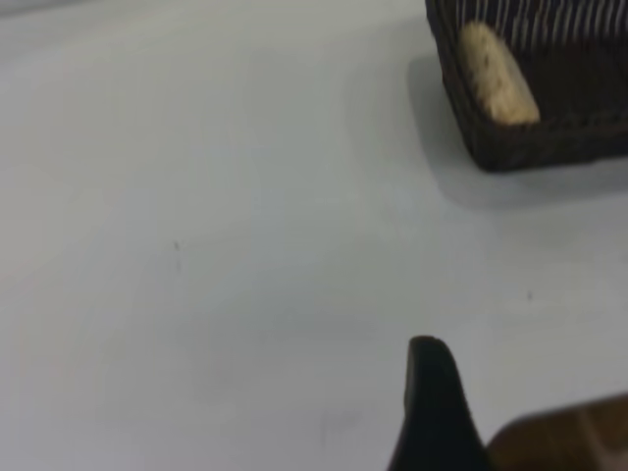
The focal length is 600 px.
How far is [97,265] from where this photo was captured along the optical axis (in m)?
0.523

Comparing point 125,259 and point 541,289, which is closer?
point 541,289

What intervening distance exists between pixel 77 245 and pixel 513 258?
0.378 meters

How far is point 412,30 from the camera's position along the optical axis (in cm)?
64.9

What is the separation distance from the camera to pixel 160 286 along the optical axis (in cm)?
51.0

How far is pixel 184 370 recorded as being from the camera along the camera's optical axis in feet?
1.546

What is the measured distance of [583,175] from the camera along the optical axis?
0.542 metres

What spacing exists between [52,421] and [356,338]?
239 millimetres

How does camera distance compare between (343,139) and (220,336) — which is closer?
(220,336)

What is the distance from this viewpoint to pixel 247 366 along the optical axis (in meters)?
0.470

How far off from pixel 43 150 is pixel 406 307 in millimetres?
383

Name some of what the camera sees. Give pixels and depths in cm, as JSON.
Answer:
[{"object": "basket", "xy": [530, 148], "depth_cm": 47.5}, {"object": "bread", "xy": [496, 83], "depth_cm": 49.1}]

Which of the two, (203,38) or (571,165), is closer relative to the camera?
(571,165)

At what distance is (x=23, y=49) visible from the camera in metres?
0.668

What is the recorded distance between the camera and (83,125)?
60.7cm

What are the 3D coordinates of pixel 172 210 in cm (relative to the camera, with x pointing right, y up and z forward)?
(-13.5, 2.9, 54.8)

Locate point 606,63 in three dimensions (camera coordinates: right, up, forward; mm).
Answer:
(280, 176, 594)

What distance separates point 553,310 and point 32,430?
0.410 metres
